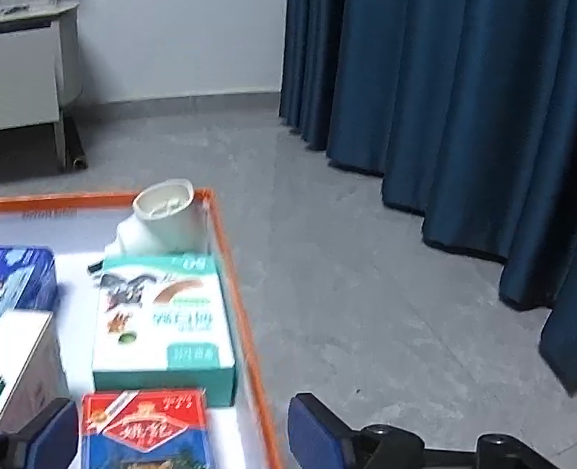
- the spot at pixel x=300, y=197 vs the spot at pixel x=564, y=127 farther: The spot at pixel x=300, y=197
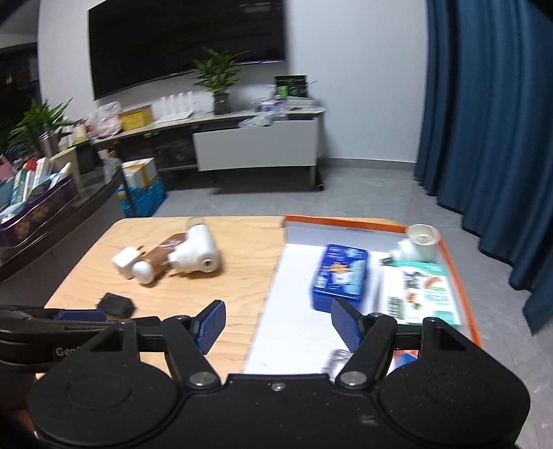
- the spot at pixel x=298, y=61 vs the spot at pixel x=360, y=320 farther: The spot at pixel x=298, y=61
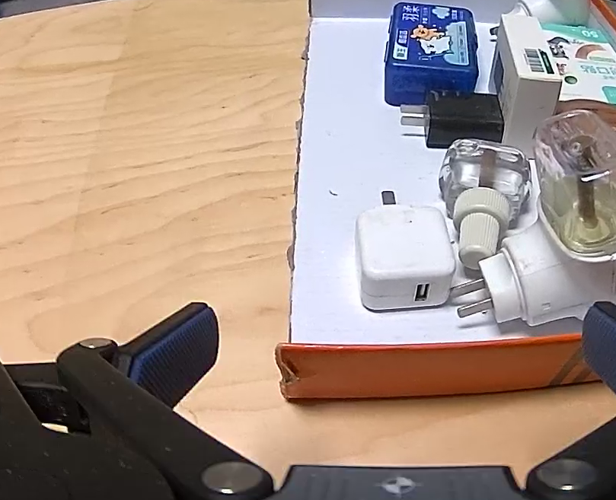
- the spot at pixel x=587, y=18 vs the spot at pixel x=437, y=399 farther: The spot at pixel x=587, y=18
